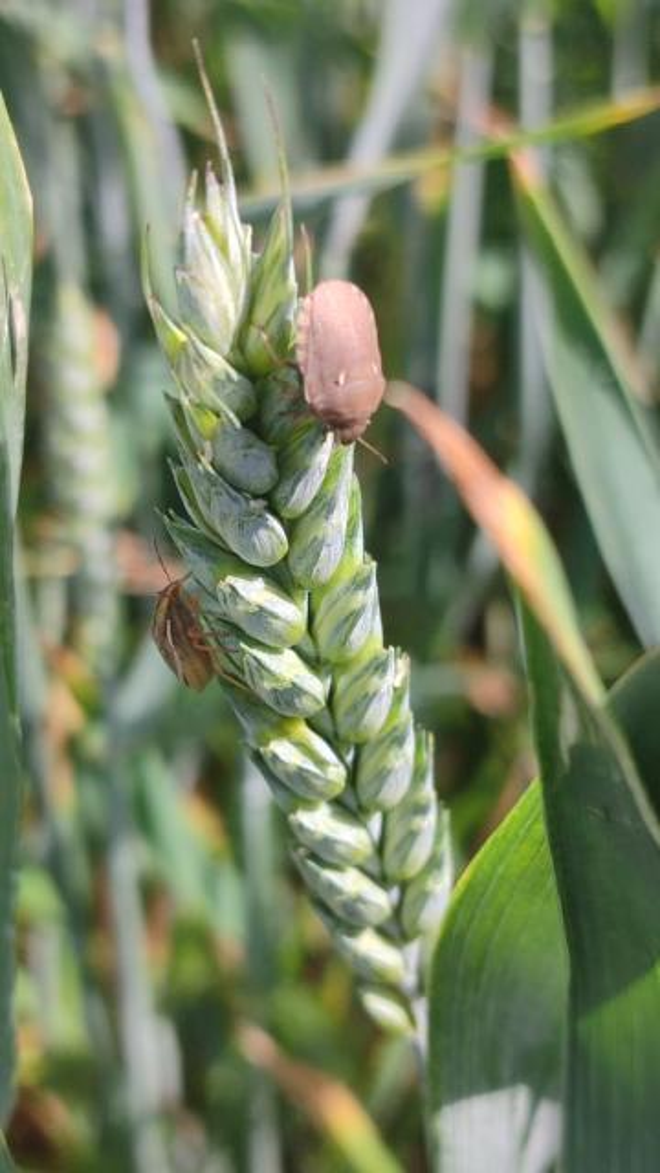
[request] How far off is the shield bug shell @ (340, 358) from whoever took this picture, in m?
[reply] 0.175
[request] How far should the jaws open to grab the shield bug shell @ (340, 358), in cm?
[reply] 0.6
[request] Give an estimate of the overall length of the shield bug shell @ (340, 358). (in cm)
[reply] 1.2
